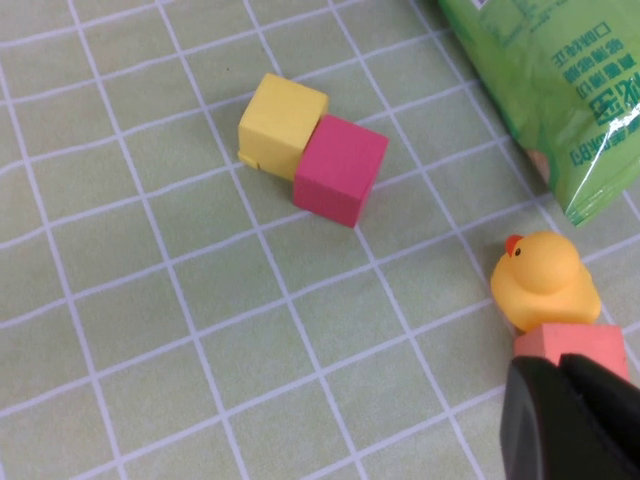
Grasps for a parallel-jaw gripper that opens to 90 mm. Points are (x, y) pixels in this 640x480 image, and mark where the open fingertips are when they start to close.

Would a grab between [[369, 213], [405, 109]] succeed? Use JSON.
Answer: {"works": false, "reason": "finger_hits_object"}

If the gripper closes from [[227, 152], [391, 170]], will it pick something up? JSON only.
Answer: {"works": true}

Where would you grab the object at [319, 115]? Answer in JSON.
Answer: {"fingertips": [[279, 214], [339, 114]]}

